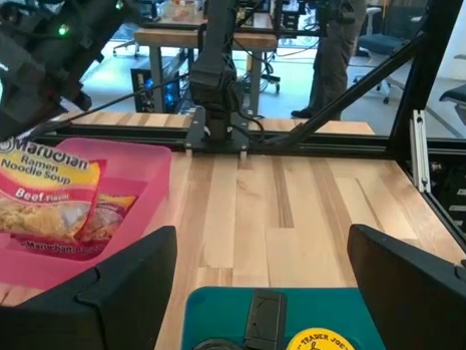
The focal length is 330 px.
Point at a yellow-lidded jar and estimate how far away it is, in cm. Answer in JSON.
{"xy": [318, 345], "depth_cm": 21.3}
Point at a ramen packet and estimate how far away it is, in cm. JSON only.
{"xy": [28, 192], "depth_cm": 35.3}
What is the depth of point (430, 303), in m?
0.069
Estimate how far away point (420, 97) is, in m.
0.580
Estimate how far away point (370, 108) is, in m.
3.038
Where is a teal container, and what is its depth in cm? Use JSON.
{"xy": [331, 309], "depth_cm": 31.4}
